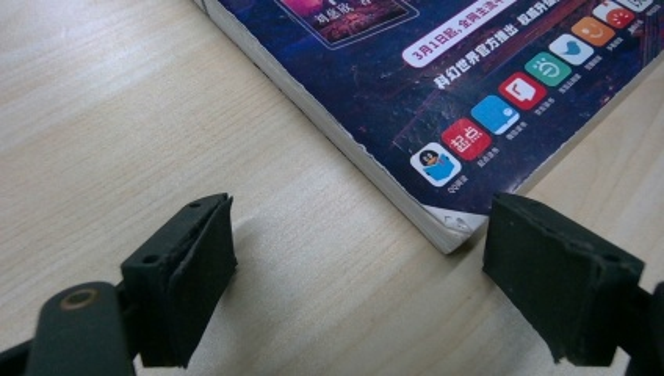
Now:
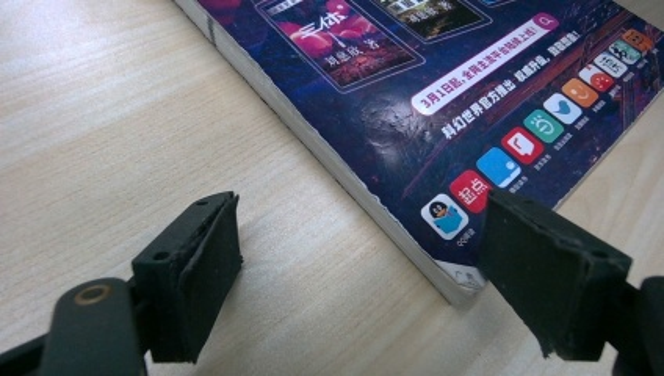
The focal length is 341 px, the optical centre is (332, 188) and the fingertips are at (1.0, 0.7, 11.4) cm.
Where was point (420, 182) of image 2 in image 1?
[409, 132]
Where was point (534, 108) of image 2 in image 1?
[538, 52]
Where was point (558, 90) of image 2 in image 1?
[567, 30]
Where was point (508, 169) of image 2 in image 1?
[505, 116]
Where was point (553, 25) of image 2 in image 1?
out of view
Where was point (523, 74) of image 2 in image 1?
[528, 17]
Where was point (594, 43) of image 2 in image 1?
out of view
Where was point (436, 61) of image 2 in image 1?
[430, 13]
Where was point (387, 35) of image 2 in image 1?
out of view
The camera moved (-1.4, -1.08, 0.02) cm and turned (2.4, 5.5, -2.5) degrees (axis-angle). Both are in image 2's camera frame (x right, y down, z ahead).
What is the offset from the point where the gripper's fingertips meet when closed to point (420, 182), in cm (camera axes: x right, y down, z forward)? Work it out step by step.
In image 1: (409, 132)
Lens distortion: small
Corrected for the turn = (409, 132) rotated by (-2.4, -5.5, 2.5) degrees = (377, 150)
Disparity in x = 377 - 420 = -43 px
Pixels from centre = 377 - 332 = 45 px
Depth = (focal length * move right - pixels from centre * move ahead) / disparity = (341 * (-1.4) - 45 * 0.02) / (-43) = (-477.4 - 0.9) / (-43) = -478.3 / (-43) = 11.1 cm
Right of the camera = (x - centre x) * depth / focal length = (420 - 332) * 11.1 / 341 = 2.9 cm
Down from the camera = (y - centre y) * depth / focal length = (182 - 188) * 11.1 / 341 = -0.2 cm
Offset = (right, down, depth) - fingertips = (2.9, -0.2, 11.1) - (1.0, 0.7, 11.4) = (1.9, -0.9, -0.3) cm
Between the fingers? yes
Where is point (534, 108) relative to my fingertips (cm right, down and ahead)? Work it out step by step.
In image 1: (538, 52)
Lens distortion: small
Corrected for the turn = (538, 52) rotated by (-2.4, -5.5, 2.5) degrees = (498, 82)
Disparity in x = 498 - 534 = -36 px
Pixels from centre = 498 - 332 = 166 px
Depth = (focal length * move right - pixels from centre * move ahead) / disparity = (341 * (-1.4) - 166 * 0.02) / (-36) = (-477.4 - 3.32) / (-36) = -480.72 / (-36) = 13.4 cm
Right of the camera = (x - centre x) * depth / focal length = (534 - 332) * 13.4 / 341 = 7.9 cm
Down from the camera = (y - centre y) * depth / focal length = (108 - 188) * 13.4 / 341 = -3.1 cm
Offset = (right, down, depth) - fingertips = (7.9, -3.1, 13.4) - (1.0, 0.7, 11.4) = (6.9, -3.8, 2.0) cm
Between the fingers? no
